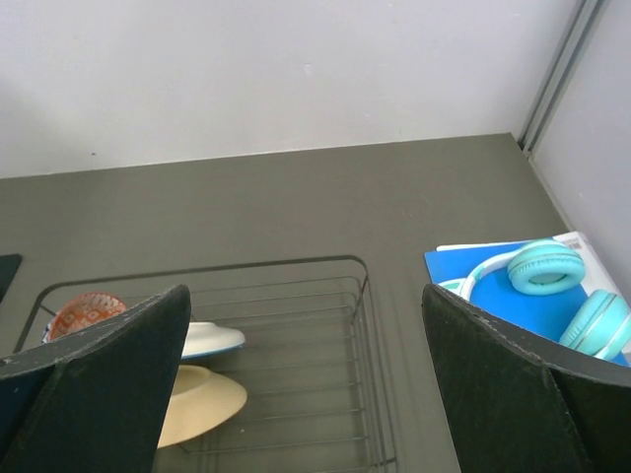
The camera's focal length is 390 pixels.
- If the hand sits mid-frame, which side of it, left or right, has less room to spare because of the peach floral plate at (91, 307)?
- left
- Which way should the white plate at (207, 339) slide to reach the nearer side edge of the photo, left or right?
- left
- Is the peach floral plate at (91, 307) closest to the left or right edge of the photo?
- left
